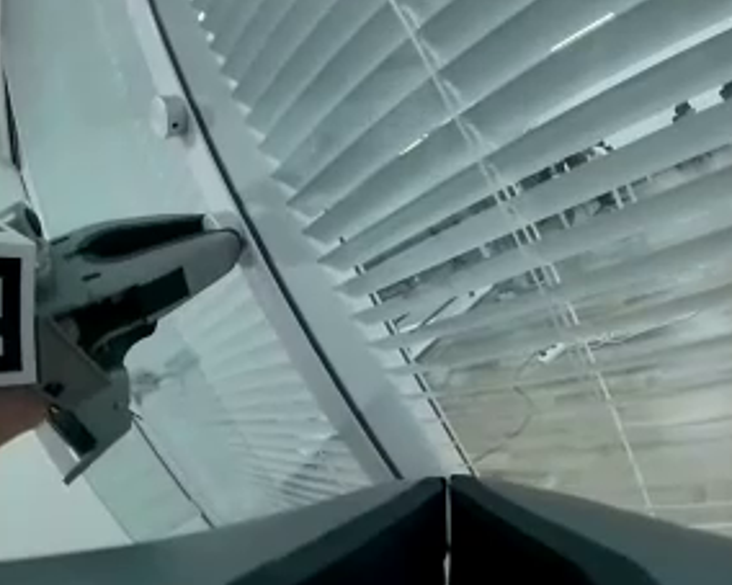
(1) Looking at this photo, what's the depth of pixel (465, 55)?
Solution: Roughly 16.0 cm.
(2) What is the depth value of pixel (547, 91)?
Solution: It's 14.2 cm away.
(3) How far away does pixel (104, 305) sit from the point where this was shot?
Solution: 18.8 cm, roughly.
